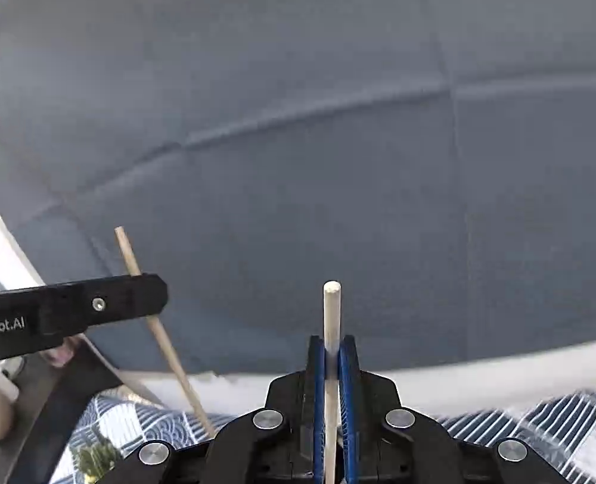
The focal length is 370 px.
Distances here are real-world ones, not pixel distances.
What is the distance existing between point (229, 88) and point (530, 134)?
21.7cm

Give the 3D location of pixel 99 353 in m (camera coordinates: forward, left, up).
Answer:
(0.556, 0.352, -0.190)

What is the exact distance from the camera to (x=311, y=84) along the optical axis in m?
0.232

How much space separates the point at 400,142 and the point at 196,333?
32.6 centimetres

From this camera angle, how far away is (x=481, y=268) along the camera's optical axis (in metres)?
0.287

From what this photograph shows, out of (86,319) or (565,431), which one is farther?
(565,431)

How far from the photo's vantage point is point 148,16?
0.222 metres

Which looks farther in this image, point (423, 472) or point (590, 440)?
point (590, 440)

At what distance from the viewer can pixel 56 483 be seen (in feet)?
1.234

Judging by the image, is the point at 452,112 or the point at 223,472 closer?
the point at 223,472

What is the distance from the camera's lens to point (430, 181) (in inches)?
9.97

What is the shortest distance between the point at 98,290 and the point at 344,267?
0.731 feet

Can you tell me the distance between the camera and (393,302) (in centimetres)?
33.2

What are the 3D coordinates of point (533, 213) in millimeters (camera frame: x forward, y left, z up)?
(246, -184, 24)

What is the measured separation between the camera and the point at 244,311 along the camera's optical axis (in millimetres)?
383

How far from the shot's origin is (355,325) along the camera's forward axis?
14.23 inches

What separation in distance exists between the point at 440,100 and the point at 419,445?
216 mm

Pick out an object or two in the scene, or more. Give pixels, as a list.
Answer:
- pale chopstick (331, 319)
